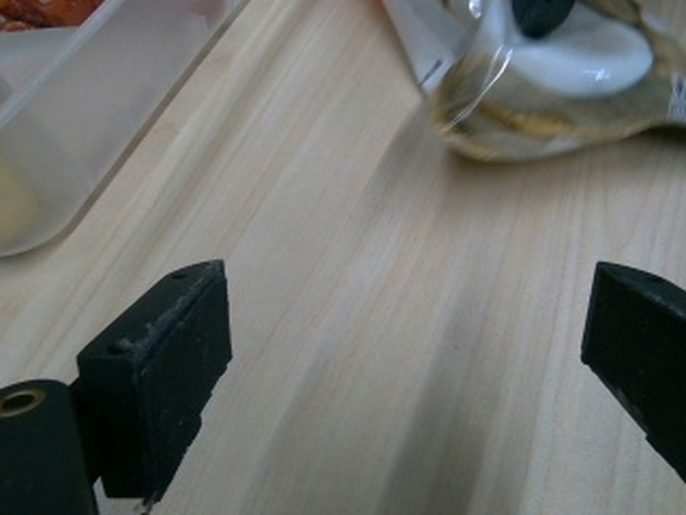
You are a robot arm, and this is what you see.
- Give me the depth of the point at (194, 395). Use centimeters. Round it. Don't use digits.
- Eight centimetres.
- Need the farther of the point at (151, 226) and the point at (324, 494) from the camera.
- The point at (151, 226).
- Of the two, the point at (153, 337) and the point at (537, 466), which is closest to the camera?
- The point at (153, 337).
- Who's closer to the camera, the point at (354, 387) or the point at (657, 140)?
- The point at (354, 387).
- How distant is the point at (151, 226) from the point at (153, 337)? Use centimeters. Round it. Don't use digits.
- Ten centimetres.
